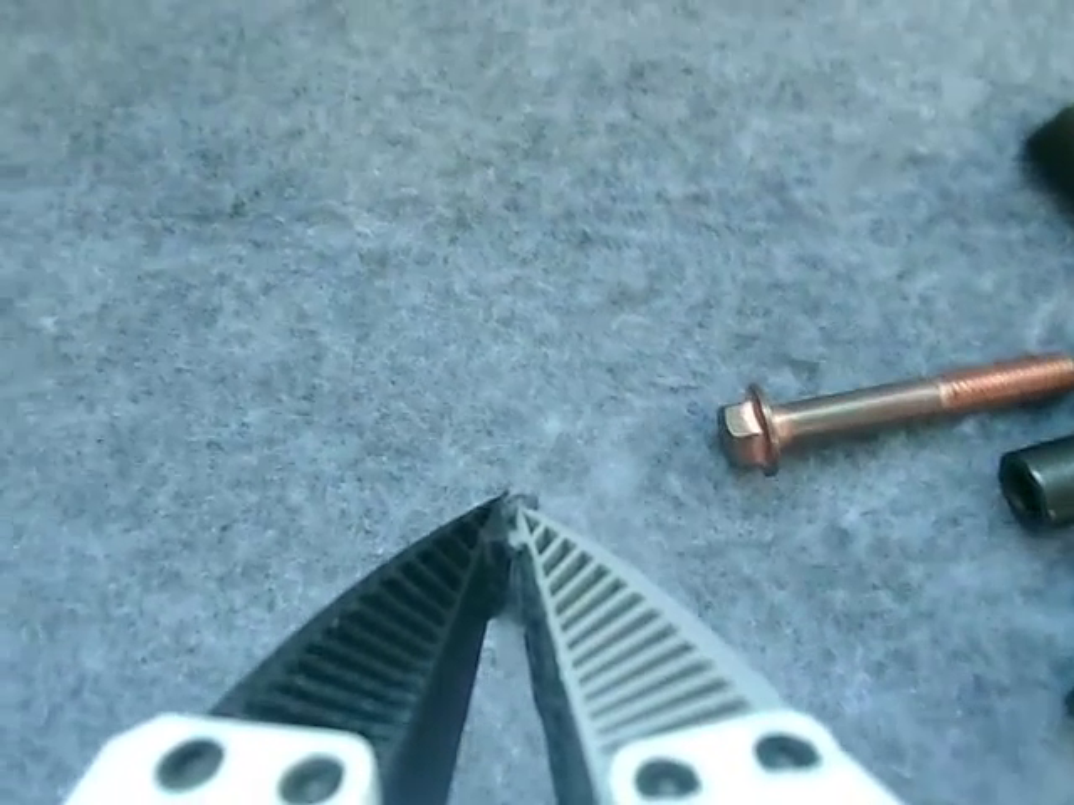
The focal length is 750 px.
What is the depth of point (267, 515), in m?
0.192
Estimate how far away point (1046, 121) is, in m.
0.160
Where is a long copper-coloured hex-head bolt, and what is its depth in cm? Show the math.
Pixel: (888, 398)
Edge pixels: (721, 434), (1054, 396)
Size in pixels = √((1054 - 721)² + (434 - 396)²) = 335 px
True size ≈ 7.3 cm
Depth = focal length × true size / size in pixels = 750 × 7.3 / 335 = 16.3 cm
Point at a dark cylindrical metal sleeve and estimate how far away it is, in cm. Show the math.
Pixel: (1041, 482)
Edge pixels: (1036, 445), (1036, 527)
Size in pixels = 527 - 445 = 82 px
True size ≈ 1.8 cm
Depth = focal length × true size / size in pixels = 750 × 1.8 / 82 = 16.5 cm
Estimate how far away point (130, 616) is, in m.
0.196
